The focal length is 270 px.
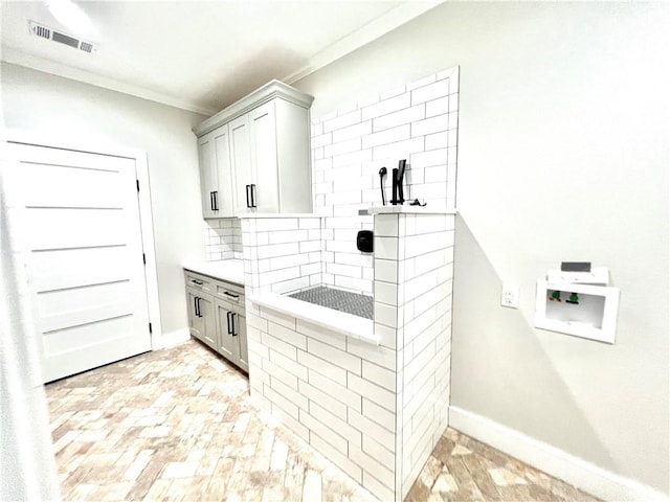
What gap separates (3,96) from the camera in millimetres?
2012

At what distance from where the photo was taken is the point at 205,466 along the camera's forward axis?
1425 millimetres

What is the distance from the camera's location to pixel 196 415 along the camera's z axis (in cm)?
180

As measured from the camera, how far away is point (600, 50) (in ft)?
3.64

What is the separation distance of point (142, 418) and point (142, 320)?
1.12m

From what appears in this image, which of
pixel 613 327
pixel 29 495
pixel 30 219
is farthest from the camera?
pixel 30 219

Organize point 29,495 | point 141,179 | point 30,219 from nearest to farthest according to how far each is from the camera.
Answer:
point 29,495
point 30,219
point 141,179

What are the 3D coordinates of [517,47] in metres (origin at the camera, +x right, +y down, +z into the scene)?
(0.88, -0.98, 1.29)

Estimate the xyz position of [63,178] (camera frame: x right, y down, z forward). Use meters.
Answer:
(-2.21, -0.59, 2.17)

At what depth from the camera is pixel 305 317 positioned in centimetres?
137

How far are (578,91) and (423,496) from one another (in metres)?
1.97

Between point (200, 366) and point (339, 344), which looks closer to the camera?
point (339, 344)

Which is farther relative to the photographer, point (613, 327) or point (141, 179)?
point (141, 179)

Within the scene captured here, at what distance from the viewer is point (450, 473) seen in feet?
4.49

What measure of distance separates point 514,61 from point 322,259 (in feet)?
5.32

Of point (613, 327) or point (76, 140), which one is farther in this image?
point (76, 140)

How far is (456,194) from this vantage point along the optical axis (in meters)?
1.54

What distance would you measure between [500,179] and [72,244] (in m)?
3.20

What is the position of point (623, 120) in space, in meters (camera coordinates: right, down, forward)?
(1.18, -0.53, 1.09)

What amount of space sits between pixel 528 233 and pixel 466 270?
35cm

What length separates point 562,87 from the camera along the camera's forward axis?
47.1 inches

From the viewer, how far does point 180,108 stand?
8.98 feet

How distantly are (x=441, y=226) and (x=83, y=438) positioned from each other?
2.47 m
